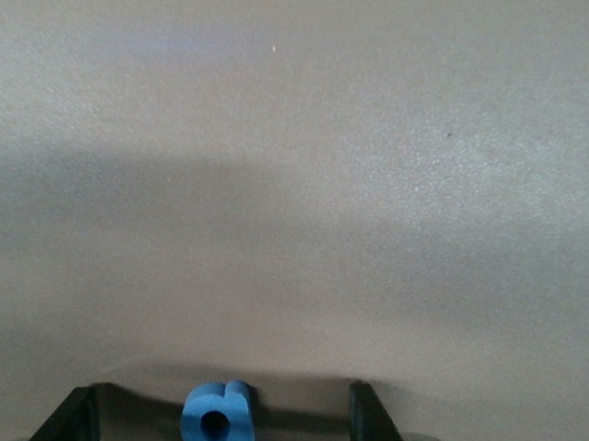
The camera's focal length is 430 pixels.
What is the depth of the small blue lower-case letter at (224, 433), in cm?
14.7
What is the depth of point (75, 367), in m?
0.149
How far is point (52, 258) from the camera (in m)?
0.144
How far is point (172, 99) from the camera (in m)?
0.137
